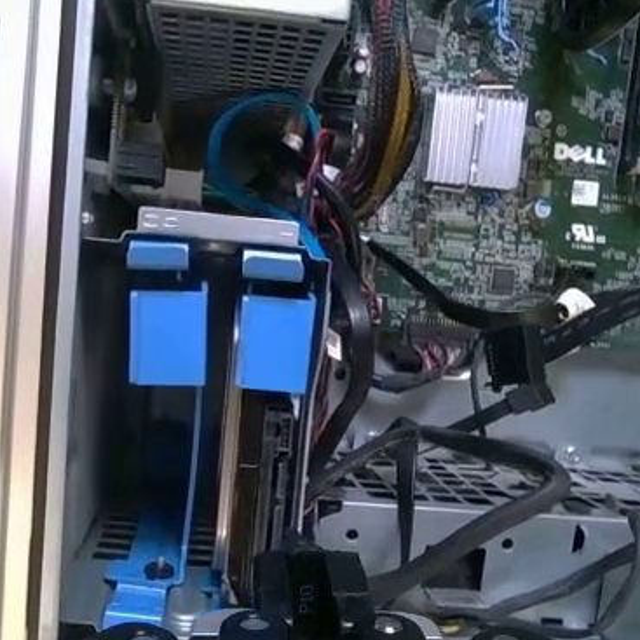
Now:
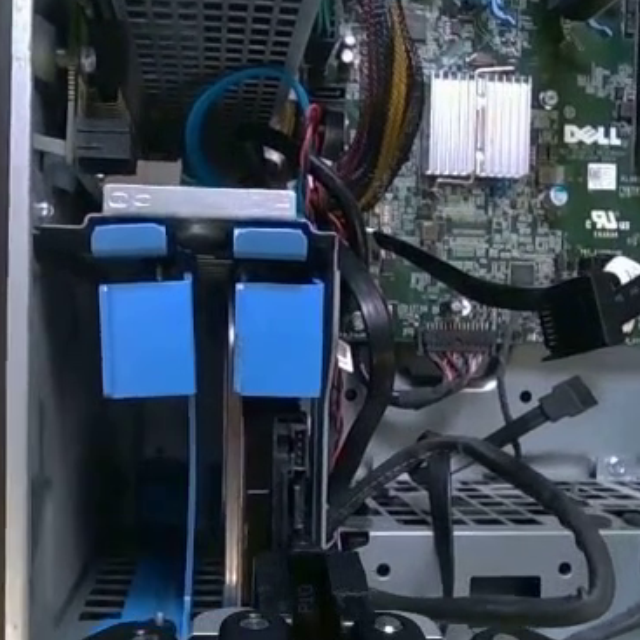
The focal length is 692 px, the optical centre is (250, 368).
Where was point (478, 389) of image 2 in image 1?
[454, 377]
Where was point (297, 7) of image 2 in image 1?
[317, 48]
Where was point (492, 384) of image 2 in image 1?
[467, 374]
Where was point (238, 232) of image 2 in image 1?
[247, 256]
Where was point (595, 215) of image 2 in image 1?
[575, 228]
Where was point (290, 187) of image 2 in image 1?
[295, 205]
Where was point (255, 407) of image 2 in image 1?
[251, 395]
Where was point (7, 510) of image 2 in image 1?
[47, 470]
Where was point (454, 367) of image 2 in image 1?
[433, 357]
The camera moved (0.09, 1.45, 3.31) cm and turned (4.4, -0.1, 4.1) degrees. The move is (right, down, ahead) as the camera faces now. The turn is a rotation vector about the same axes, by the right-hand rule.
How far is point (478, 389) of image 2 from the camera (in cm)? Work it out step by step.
Same point in image 1: (454, 377)
Lens distortion: small
With the camera's turn undone = (454, 377) rotated by (-4.4, 0.1, -4.1) degrees = (458, 416)
Parallax in y = 416 - 389 = 27 px
Pixels from centre = 416 - 368 = 48 px
Depth = (focal length * move down - pixels from centre * move ahead) / parallax = (692 * 1.45 - 48 * 3.31) / 27 = (1003.4 - 158.88) / 27 = 844.52 / 27 = 31.3 cm
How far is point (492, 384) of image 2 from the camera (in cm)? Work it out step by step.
Same point in image 1: (467, 374)
Lens distortion: small
With the camera's turn undone = (467, 374) rotated by (-4.4, 0.1, -4.1) degrees = (471, 412)
Parallax in y = 412 - 384 = 28 px
Pixels from centre = 412 - 368 = 44 px
Depth = (focal length * move down - pixels from centre * move ahead) / parallax = (692 * 1.45 - 44 * 3.31) / 28 = (1003.4 - 145.64) / 28 = 857.76 / 28 = 30.6 cm
